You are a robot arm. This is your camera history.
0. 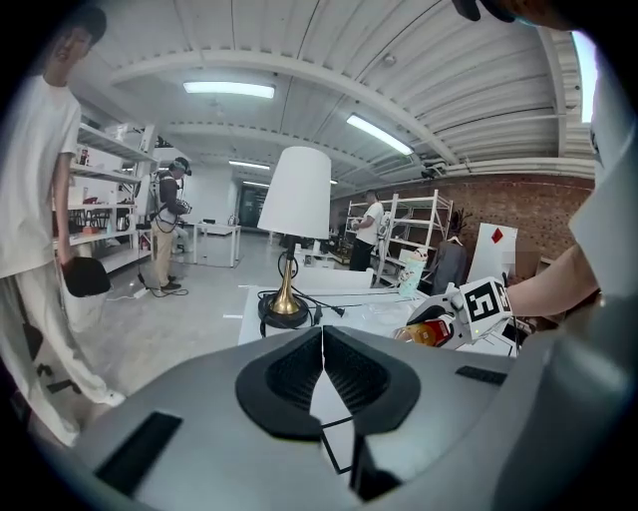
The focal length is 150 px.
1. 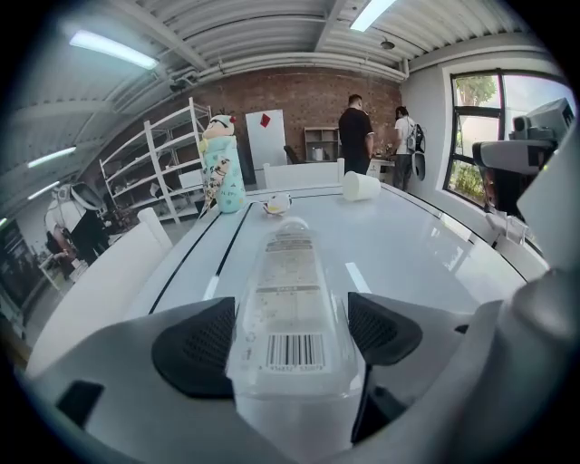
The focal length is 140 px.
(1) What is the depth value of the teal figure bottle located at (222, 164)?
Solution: Somewhere near 0.24 m.
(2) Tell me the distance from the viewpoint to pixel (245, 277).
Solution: The depth is 0.14 m.
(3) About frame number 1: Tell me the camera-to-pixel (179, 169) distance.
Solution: The camera is 2.25 m from pixel (179, 169).
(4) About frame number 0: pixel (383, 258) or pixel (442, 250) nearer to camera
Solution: I'd say pixel (442, 250).
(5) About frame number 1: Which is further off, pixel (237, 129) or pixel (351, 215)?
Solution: Pixel (237, 129) is farther.
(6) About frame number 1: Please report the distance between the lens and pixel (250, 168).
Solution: That's 2.50 m.
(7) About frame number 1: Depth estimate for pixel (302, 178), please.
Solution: That's 0.61 m.
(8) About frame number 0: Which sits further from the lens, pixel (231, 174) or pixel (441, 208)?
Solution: Pixel (231, 174) is more distant.
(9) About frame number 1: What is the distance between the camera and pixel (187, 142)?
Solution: It's roughly 1.89 m from the lens.
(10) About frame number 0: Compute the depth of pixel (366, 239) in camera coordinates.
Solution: I'd estimate 2.38 m.
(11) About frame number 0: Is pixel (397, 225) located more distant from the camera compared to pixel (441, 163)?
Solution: yes
